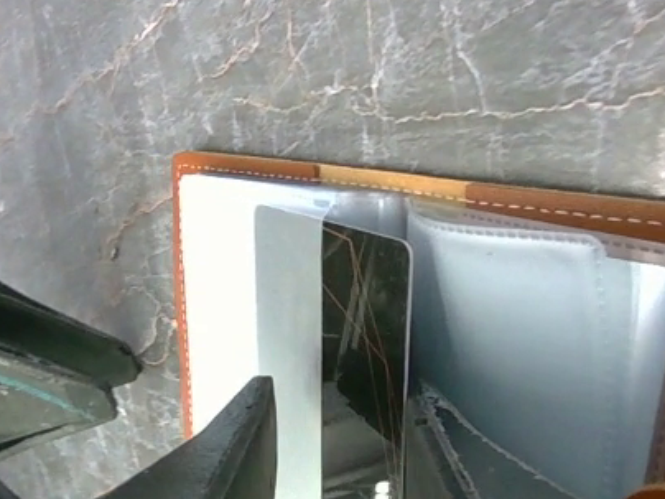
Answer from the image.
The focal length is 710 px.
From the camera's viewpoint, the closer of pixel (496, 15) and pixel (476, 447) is pixel (476, 447).
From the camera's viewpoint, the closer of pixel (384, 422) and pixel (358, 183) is pixel (384, 422).
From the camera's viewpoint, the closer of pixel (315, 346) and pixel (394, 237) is pixel (394, 237).
